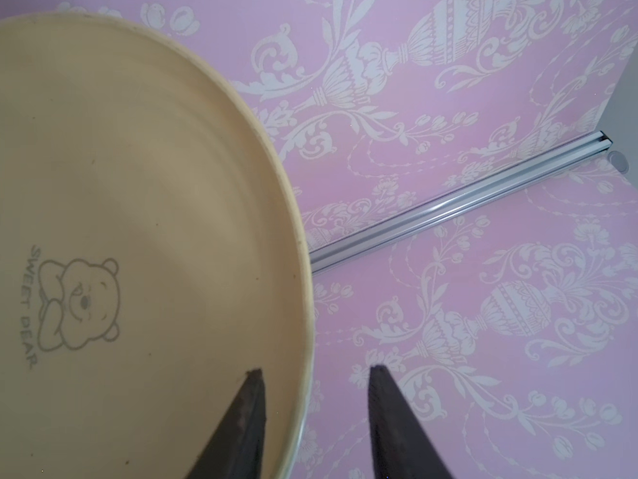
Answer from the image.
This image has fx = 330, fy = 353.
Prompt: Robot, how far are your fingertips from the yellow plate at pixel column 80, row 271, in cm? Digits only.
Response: 10.5

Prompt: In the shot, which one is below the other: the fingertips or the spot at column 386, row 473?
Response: the spot at column 386, row 473

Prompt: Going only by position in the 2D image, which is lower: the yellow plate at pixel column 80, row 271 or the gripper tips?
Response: the gripper tips

